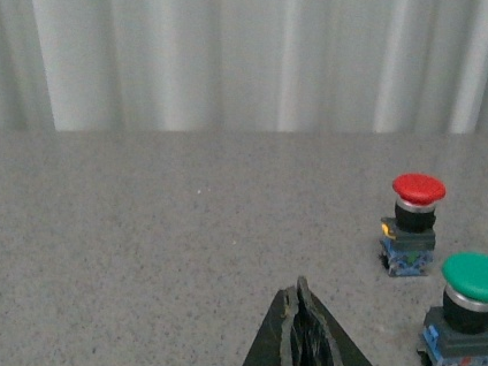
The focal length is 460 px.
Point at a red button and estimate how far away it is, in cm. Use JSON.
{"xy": [420, 189], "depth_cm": 33.6}
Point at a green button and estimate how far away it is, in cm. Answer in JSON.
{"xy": [473, 274], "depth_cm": 24.9}
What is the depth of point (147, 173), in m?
0.535
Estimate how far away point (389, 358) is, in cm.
29.2
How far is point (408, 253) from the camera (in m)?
0.355
